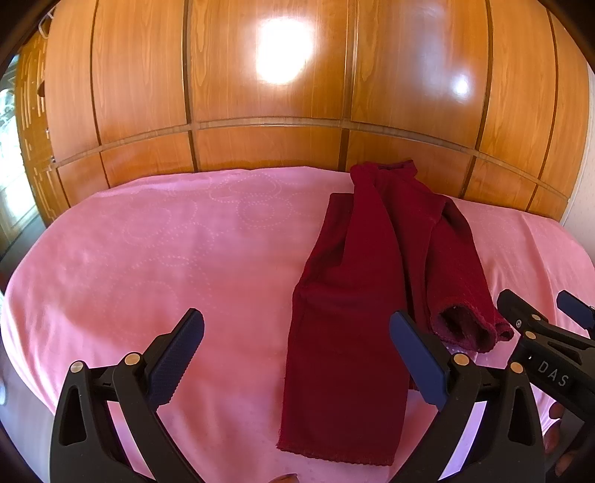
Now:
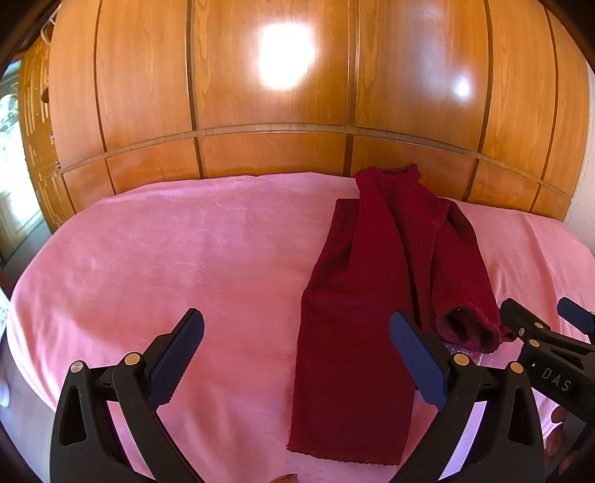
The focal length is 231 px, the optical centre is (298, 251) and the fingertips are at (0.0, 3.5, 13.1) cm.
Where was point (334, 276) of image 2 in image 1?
[327, 271]
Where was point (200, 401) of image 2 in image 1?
[190, 398]
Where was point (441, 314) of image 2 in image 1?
[437, 312]
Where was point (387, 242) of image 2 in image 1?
[382, 238]
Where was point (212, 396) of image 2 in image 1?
[202, 394]
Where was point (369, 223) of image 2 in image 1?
[363, 218]
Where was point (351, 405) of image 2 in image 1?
[344, 404]
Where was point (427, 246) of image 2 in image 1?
[423, 243]
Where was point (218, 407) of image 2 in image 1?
[208, 404]
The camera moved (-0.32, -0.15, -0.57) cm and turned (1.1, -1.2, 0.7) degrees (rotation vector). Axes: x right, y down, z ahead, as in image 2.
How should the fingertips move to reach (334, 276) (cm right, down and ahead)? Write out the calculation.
Same point in image 1: (327, 271)
Lens distortion: small
Without the rotation = (327, 271) rotated by (-1.1, 1.2, -0.7) degrees = (332, 275)
Disparity in x = 332 − 334 = -2 px, too small to triangulate
Depth by eye ≈ 29.8 cm
Right of the camera ≈ 4.7 cm
Down from the camera ≈ 3.4 cm
Offset = (right, down, depth) − fingertips = (4.7, 3.4, 29.8) − (0.0, 3.5, 13.1) = (4.7, -0.1, 16.7) cm
Is that point where the fingertips would close? no
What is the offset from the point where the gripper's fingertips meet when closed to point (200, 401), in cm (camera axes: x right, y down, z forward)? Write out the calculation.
Same point in image 1: (190, 398)
Lens distortion: too large to triangulate
Depth by eye ≈ 17.6 cm
Right of the camera ≈ -9.5 cm
Down from the camera ≈ 14.7 cm
Offset = (right, down, depth) − fingertips = (-9.5, 14.7, 17.6) − (0.0, 3.5, 13.1) = (-9.5, 11.2, 4.5) cm
Is that point where the fingertips would close? no
